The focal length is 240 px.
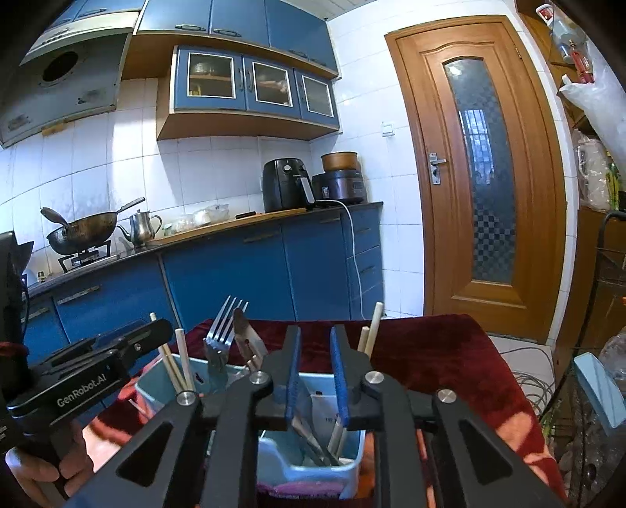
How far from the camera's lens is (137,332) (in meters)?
0.126

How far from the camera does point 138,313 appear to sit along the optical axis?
1.825 feet

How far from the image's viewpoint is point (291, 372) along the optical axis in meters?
0.086

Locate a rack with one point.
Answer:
(610, 313)

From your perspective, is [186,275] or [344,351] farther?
[186,275]

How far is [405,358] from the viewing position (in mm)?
314

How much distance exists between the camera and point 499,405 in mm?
179

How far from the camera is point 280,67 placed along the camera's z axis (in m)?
0.997

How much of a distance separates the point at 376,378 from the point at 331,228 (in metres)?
1.081

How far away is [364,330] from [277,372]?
0.075 meters

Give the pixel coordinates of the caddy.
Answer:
(313, 465)

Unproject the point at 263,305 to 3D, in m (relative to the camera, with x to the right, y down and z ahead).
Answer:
(-0.189, 0.131, 0.893)

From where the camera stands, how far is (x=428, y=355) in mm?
307

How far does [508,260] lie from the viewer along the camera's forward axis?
971 millimetres

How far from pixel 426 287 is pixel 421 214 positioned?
44.6cm

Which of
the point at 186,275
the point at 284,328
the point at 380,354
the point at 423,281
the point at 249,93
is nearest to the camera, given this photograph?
the point at 380,354

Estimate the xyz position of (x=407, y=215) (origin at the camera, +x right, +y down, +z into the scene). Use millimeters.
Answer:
(557, -334, 1331)

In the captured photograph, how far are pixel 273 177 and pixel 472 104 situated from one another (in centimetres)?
116.7

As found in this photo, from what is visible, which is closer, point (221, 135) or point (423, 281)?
point (221, 135)
